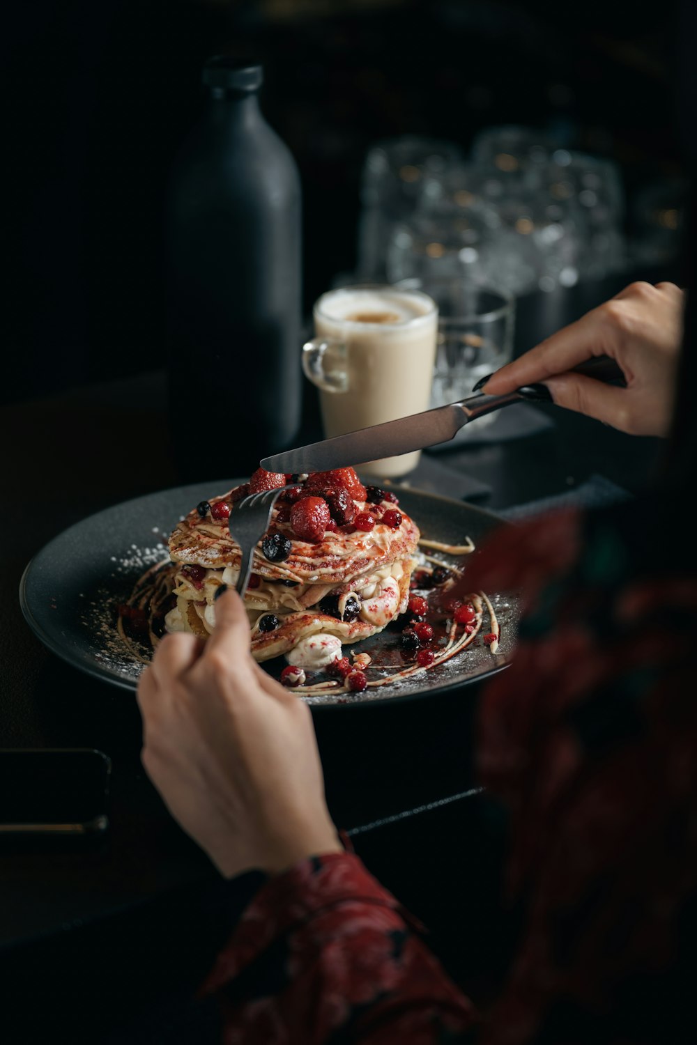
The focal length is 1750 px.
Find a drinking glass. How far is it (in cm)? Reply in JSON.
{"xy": [467, 334], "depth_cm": 124.0}
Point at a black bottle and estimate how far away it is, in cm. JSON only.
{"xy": [234, 284], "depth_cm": 111.3}
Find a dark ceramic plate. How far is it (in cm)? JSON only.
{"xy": [141, 543], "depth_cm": 100.7}
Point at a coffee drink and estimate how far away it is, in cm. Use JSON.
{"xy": [372, 361], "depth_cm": 115.4}
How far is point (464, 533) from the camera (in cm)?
102.3
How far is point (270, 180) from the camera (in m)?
1.101
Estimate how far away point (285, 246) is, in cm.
112.3
